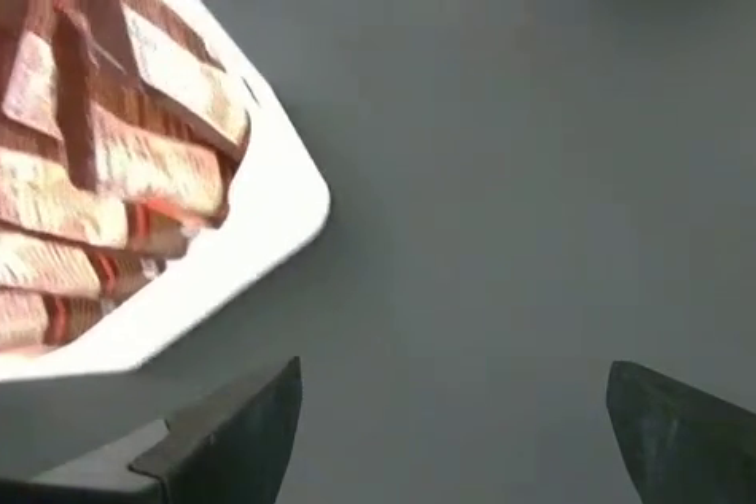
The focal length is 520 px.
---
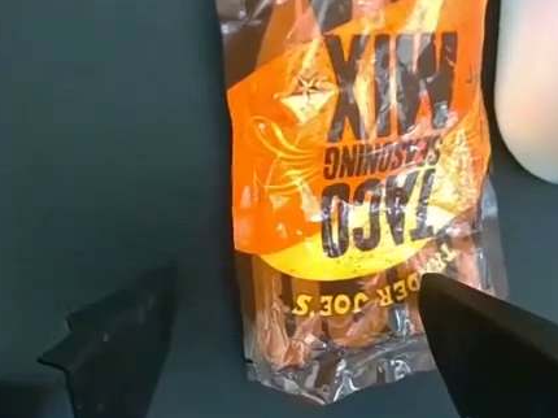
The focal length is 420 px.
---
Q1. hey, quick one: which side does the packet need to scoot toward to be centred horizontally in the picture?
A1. Left.

